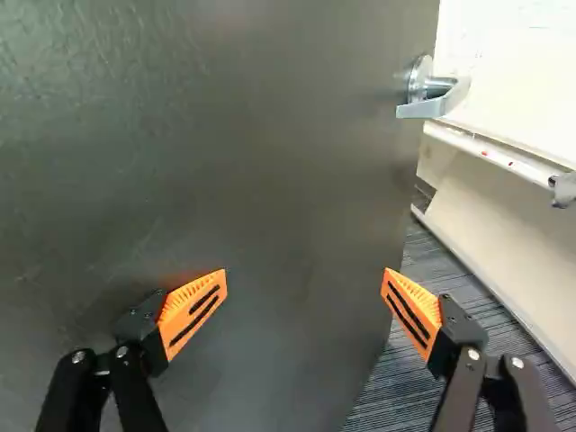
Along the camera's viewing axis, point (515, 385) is 87 millimetres out.
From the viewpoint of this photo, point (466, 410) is 79 millimetres away.
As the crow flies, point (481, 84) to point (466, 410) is 1186 millimetres.
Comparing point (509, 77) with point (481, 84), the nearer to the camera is point (509, 77).
